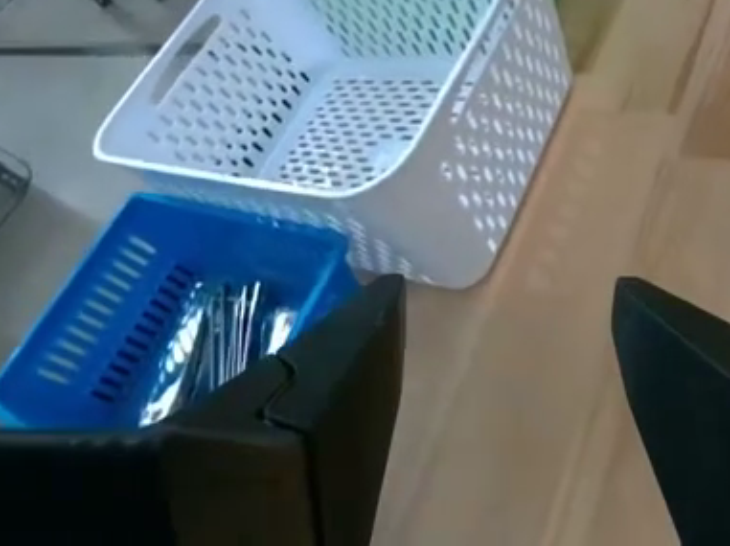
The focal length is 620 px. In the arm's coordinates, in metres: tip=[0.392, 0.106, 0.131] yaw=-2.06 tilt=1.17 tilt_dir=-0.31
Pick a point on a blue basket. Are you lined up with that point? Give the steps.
Blue basket: pixel (108, 317)
Going straight down, the gripper lands at: (639, 520)
Error right in the image ~ -0.226 m
Error up in the image ~ 0.110 m
Image right, in the arm's axes = (cos(yaw), sin(yaw)) = (cos(-2.06), sin(-2.06)) = (-0.470, -0.883)
Image up, in the arm's axes = (-sin(yaw), cos(yaw)) = (0.883, -0.470)
Move = error right * image right + error up * image up = -0.226 * (-0.470, -0.883) + 0.110 * (0.883, -0.470) = (0.203, 0.148) m
Goal = tip + move = (0.392, 0.106) + (0.203, 0.148) = (0.595, 0.254) m
Distance to move = sqrt(0.203**2 + 0.148**2) = 0.251 m
Lined up (within 0.02 m)? 0.251 >= 0.02, so no
